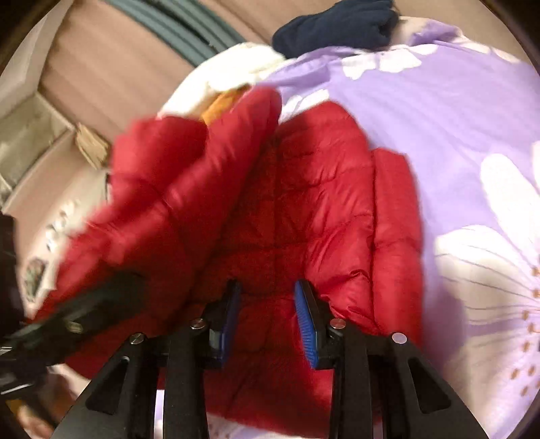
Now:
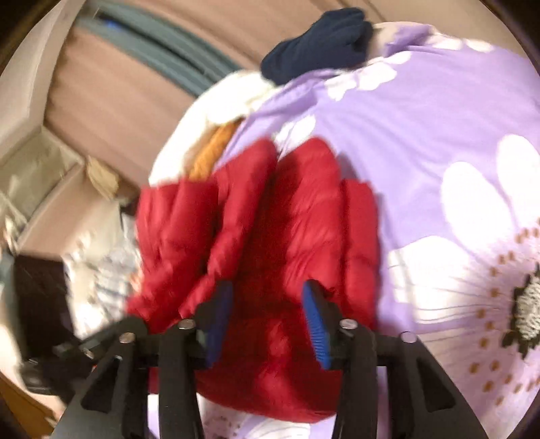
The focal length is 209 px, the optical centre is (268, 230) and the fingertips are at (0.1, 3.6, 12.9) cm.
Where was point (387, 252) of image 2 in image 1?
[433, 237]
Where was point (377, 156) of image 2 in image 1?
[408, 134]
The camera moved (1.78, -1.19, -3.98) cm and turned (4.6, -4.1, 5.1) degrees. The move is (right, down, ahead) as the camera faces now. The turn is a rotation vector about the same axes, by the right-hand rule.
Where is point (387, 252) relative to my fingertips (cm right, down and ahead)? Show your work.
Same point in image 1: (433, 237)
Lens distortion: too large to triangulate
Estimated depth ≈ 12.9 cm
Right of the camera ≈ 8.4 cm
Down from the camera ≈ 1.6 cm
From the fingertips = (right, down, depth) - fingertips = (8.4, 1.6, 12.9) - (0.1, 3.6, 12.9) = (8.3, -2.0, 0.0) cm
Between the fingers? no
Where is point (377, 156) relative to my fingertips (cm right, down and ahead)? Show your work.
Same point in image 1: (408, 134)
Lens distortion: too large to triangulate
Estimated depth ≈ 17.8 cm
Right of the camera ≈ 10.9 cm
Down from the camera ≈ -7.4 cm
From the fingertips = (right, down, depth) - fingertips = (10.9, -7.4, 17.8) - (0.1, 3.6, 12.9) = (10.8, -11.0, 4.9) cm
Between the fingers? no
